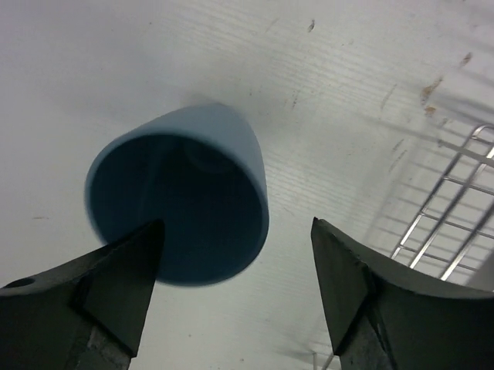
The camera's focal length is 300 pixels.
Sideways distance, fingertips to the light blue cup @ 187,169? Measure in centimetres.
left 3.5cm
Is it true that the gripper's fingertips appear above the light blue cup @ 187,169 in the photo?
no
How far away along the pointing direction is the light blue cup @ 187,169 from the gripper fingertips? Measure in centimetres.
6.6cm
